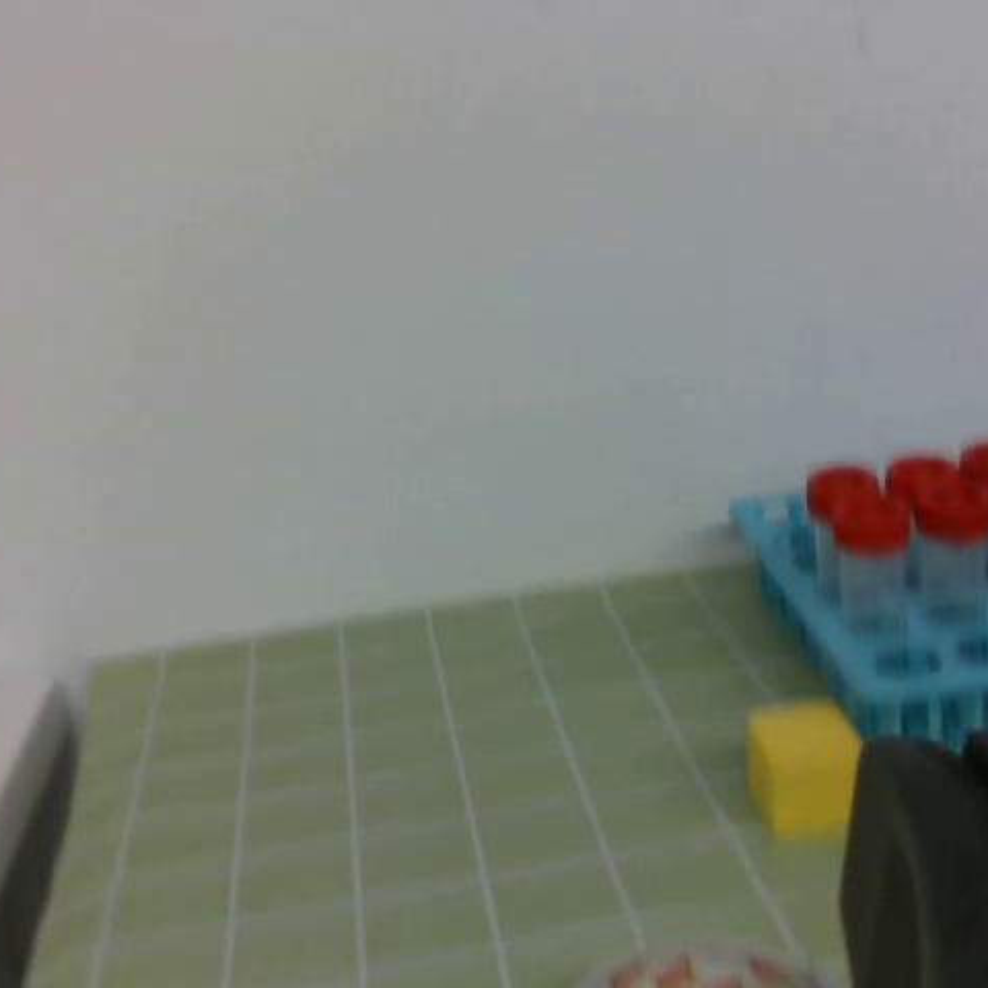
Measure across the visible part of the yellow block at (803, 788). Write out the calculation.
True size: about 5.7 cm
Edges: (803, 700), (803, 838)
Size in pixels = 838 - 700 = 138 px
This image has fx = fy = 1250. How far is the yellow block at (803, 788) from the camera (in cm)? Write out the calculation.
Distance from the camera = focal length * true size / size in pixels = 1250 * 5.7 / 138 = 51.6 cm
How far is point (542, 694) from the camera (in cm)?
66.3
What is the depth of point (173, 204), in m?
0.630
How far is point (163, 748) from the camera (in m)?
0.653
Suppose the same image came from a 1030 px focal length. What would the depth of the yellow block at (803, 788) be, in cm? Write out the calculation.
Distance from the camera = focal length * true size / size in pixels = 1030 * 5.7 / 138 = 42.5 cm
